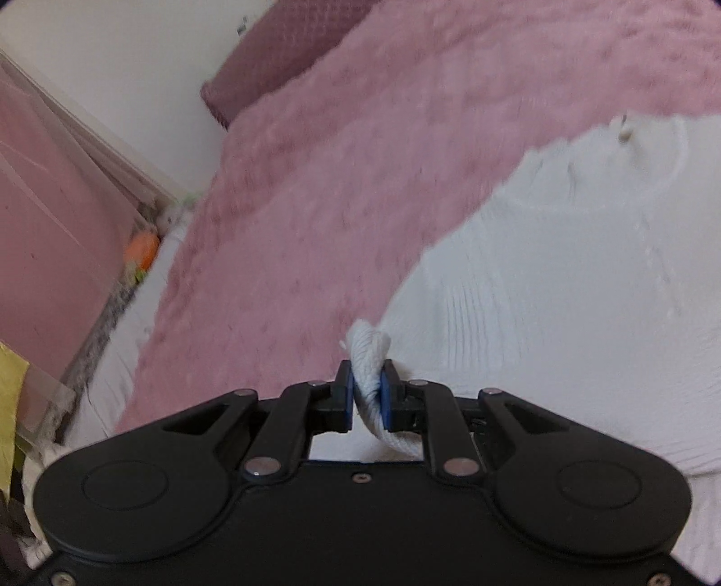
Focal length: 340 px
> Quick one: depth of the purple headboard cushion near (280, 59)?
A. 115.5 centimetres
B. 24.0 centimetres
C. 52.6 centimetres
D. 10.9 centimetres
A
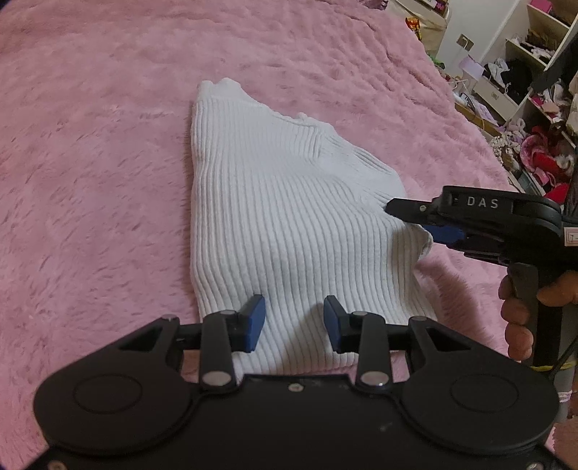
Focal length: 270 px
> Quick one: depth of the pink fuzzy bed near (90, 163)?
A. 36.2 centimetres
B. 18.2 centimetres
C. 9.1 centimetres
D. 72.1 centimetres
B
